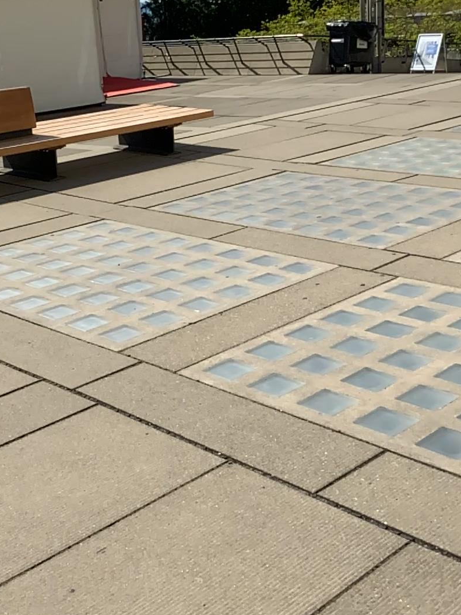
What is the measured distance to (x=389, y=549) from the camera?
8.82 ft

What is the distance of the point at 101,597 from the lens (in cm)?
255

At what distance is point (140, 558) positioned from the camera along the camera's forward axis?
271 centimetres

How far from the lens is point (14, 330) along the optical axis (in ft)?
15.0

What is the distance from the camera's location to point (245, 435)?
133 inches

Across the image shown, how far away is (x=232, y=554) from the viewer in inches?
107

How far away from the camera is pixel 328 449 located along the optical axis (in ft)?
10.6

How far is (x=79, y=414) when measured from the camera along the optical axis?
3.66m
